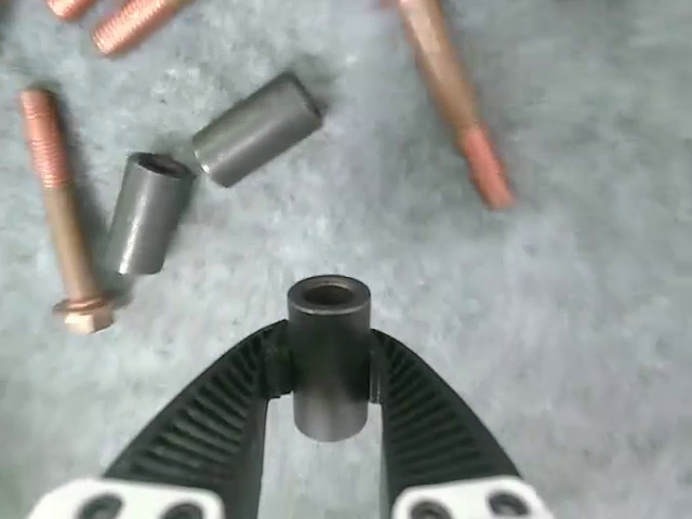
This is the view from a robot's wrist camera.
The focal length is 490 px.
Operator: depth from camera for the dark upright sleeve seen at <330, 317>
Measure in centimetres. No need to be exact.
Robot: 11
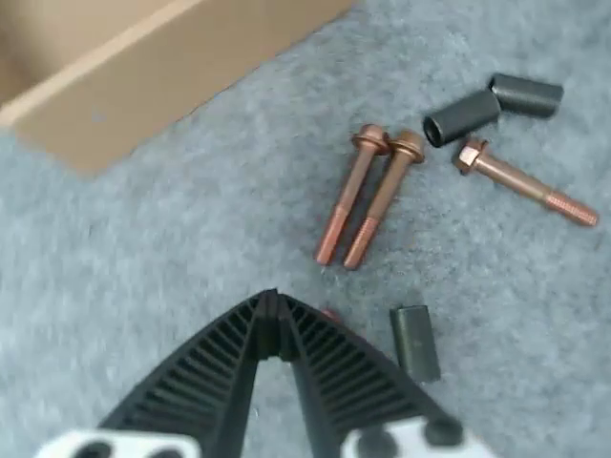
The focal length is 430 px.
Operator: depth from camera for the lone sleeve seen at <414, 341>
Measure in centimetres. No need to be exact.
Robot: 20
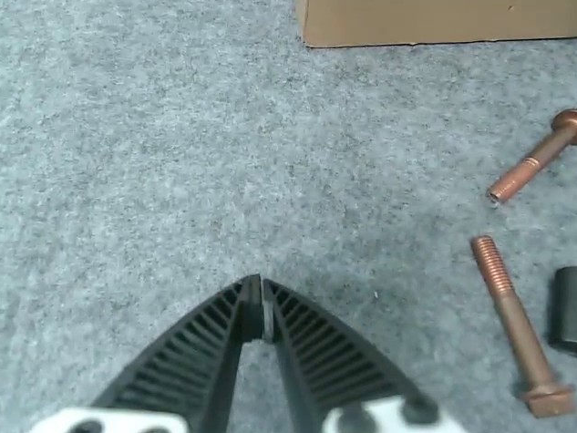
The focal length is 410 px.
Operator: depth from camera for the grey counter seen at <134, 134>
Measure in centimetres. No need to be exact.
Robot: 21
